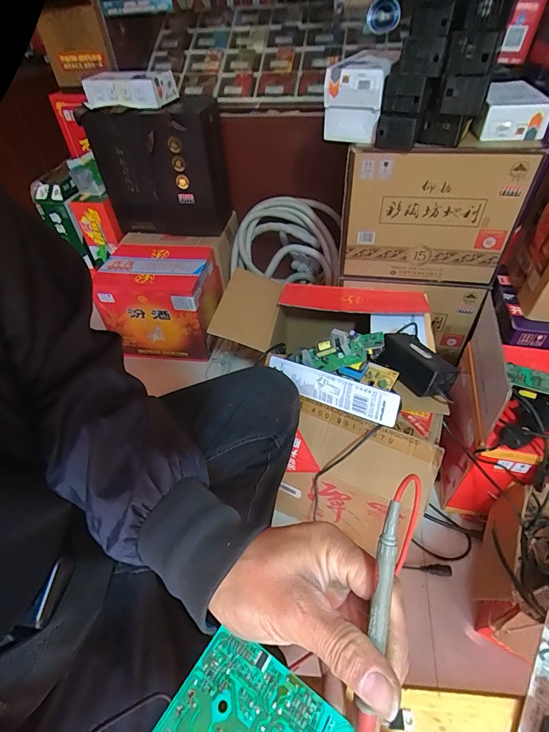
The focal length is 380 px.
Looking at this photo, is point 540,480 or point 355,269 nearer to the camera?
point 540,480

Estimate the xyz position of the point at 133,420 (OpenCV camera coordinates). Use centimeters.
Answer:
(-11.1, 4.3, 29.7)

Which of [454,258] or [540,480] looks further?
[454,258]

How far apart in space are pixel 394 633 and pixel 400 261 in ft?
2.897

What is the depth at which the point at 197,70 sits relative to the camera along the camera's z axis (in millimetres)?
1137

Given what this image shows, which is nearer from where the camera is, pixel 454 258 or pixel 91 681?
pixel 91 681

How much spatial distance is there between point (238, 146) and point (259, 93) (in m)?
0.152

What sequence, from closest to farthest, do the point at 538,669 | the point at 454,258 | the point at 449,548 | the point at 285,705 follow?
the point at 285,705 < the point at 538,669 < the point at 449,548 < the point at 454,258

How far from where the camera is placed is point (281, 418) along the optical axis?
1.893 ft

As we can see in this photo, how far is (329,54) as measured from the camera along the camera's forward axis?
109.0cm

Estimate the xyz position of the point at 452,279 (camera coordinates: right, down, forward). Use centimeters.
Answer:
(45.5, -22.0, 96.2)

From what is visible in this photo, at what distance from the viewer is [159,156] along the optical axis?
1072mm

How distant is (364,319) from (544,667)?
773 mm

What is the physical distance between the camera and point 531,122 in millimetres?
731

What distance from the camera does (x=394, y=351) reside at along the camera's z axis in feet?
2.431

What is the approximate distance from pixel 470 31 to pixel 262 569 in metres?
0.835

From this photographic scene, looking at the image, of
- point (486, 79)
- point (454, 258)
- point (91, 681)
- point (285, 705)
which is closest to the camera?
point (285, 705)

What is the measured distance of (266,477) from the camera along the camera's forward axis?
2.051 feet

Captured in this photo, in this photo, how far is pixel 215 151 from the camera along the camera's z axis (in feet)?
3.651

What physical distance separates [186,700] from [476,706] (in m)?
0.189

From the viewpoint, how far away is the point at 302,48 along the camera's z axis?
1.093 meters

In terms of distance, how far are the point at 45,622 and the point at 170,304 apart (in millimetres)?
876

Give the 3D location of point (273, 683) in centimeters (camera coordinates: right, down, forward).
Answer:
(-0.1, 19.4, 23.1)
